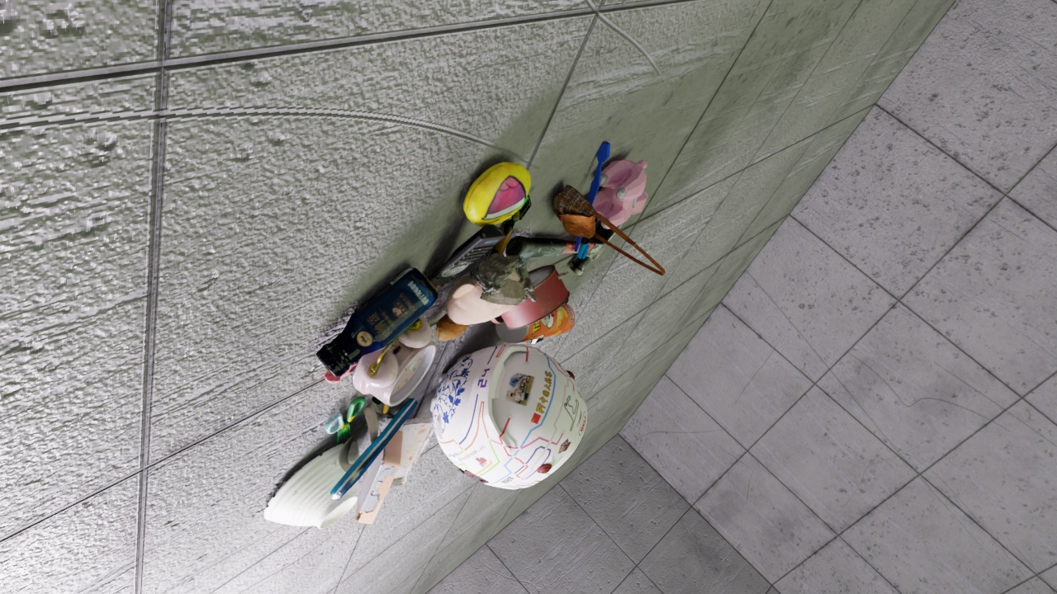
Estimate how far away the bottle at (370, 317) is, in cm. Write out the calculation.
Opposite edges: (323, 364), (429, 281)
Physical size across the line of sight ≈ 16.3 cm
Size in pixels = √((429 − 323)² + (364 − 281)²) = 135 px
Focal length ≈ 760 px
Depth = focal length × physical size ÷ size in pixels = 760 × 16.3 ÷ 135 = 91.8 cm
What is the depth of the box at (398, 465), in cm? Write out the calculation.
Opposite edges: (429, 419), (355, 519)
Physical size across the line of sight ≈ 22.2 cm
Size in pixels = √((429 − 355)² + (519 − 419)²) = 124 px
Depth = focal length × physical size ÷ size in pixels = 760 × 22.2 ÷ 124 = 136.1 cm
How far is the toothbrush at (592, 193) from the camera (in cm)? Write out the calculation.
Opposite edges: (606, 141), (580, 259)
Physical size across the line of sight ≈ 18.5 cm
Size in pixels = √((606 − 580)² + (259 − 141)²) = 121 px
Depth = focal length × physical size ÷ size in pixels = 760 × 18.5 ÷ 121 = 116.2 cm
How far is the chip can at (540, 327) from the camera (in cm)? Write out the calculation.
Opposite edges: (497, 336), (575, 314)
Physical size across the line of sight ≈ 14.8 cm
Size in pixels = √((575 − 497)² + (336 − 314)²) = 81 px
Depth = focal length × physical size ÷ size in pixels = 760 × 14.8 ÷ 81 = 138.9 cm
